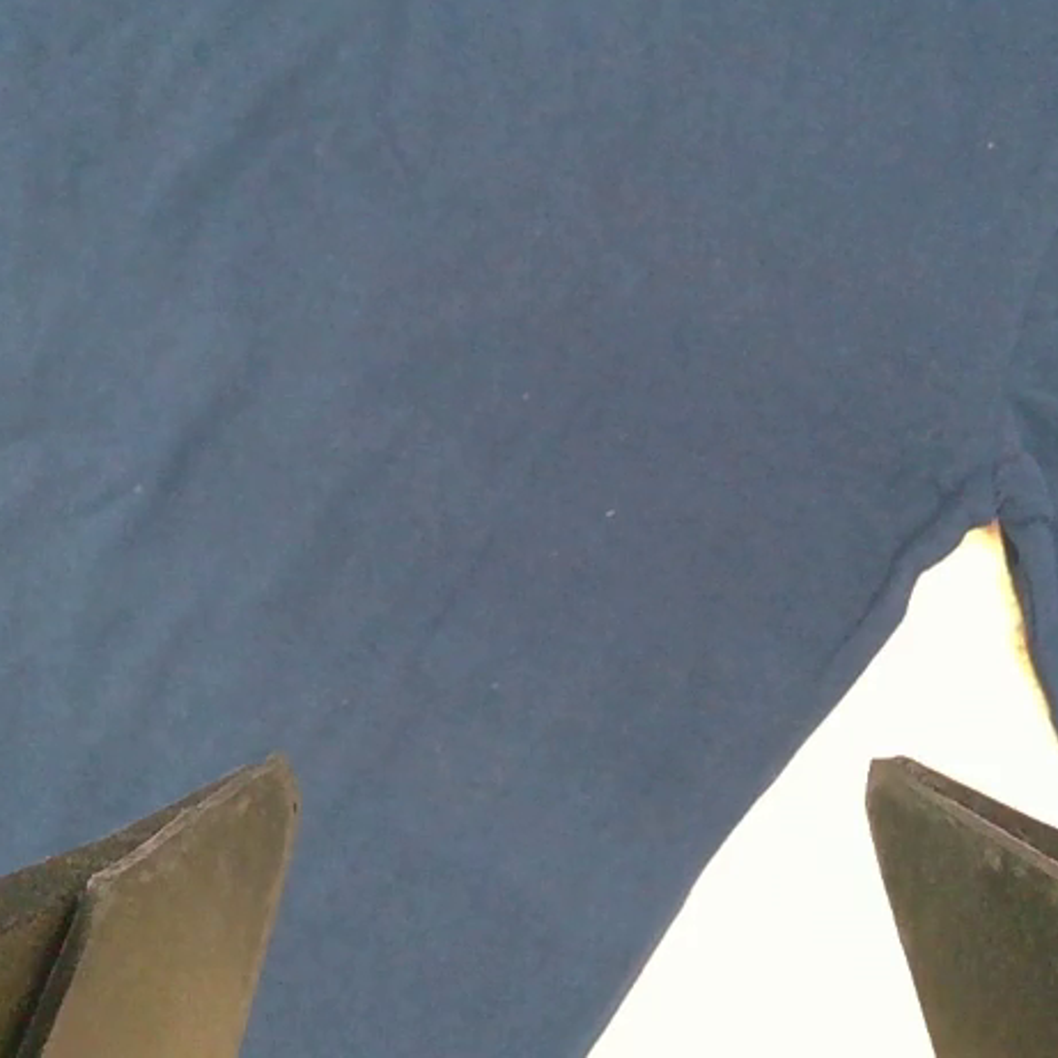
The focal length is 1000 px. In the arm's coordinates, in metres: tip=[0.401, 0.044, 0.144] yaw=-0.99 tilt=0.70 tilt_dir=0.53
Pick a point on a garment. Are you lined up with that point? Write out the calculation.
Garment: pixel (359, 368)
Spot straight below the gripper: (564, 634)
Gap right in the image ≈ -0.056 m
Gap up in the image ≈ 0.074 m
Image right, in the arm's axes = (cos(yaw), sin(yaw)) = (cos(-0.99), sin(-0.99)) = (0.549, -0.836)
Image up, in the arm's axes = (-sin(yaw), cos(yaw)) = (0.836, 0.549)
Move = gap right · image right + gap up · image up = -0.056 · (0.549, -0.836) + 0.074 · (0.836, 0.549) = (0.031, 0.087) m
Goal = tip + move = (0.401, 0.044) + (0.031, 0.087) = (0.432, 0.131) m
Length of the move = √(0.031² + 0.087²) = 0.092 m
Lined up (within 0.02 m)? 0.092 ≥ 0.02, so no
